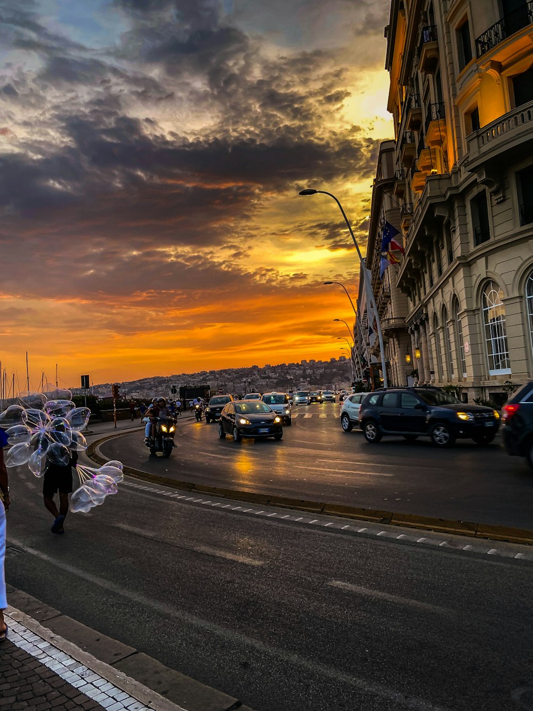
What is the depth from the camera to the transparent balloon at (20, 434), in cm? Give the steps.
Opposite edges: (8, 436), (31, 431)
Physical span parallel to the image plane ≈ 31.3 cm
Span in the image = √((31 − 8)² + (436 − 431)²) = 24 px
Focal length ≈ 580 px
Depth = focal length × physical span / span in the image = 580 × 31.3 / 24 = 756.4 cm
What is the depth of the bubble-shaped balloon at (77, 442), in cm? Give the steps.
Opposite edges: (78, 431), (78, 451)
Physical span parallel to the image plane ≈ 27.6 cm
Span in the image = 451 − 431 = 20 px
Depth = focal length × physical span / span in the image = 580 × 27.6 / 20 = 800.4 cm
